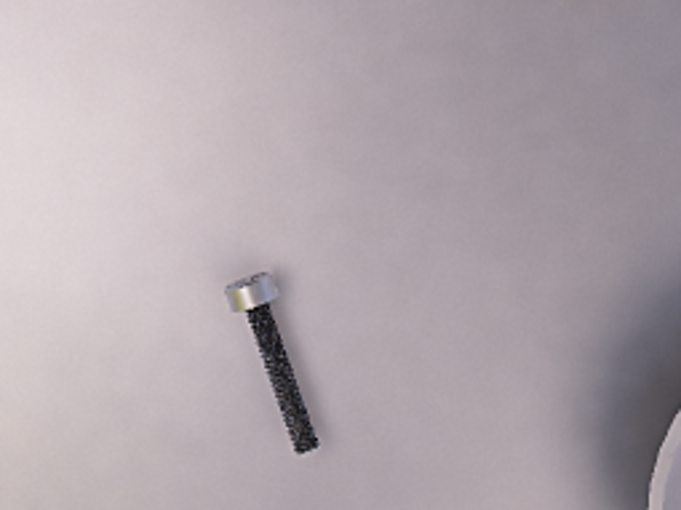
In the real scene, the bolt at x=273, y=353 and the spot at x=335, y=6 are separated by 3 inches, point to point.
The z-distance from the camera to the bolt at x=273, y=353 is 11 inches.
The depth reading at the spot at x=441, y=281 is 11 inches.
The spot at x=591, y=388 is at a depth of 11 inches.
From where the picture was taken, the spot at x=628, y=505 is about 12 inches away.
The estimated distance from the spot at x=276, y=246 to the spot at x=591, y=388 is 3 inches.
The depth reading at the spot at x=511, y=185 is 11 inches.
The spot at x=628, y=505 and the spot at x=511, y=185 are 3 inches apart.
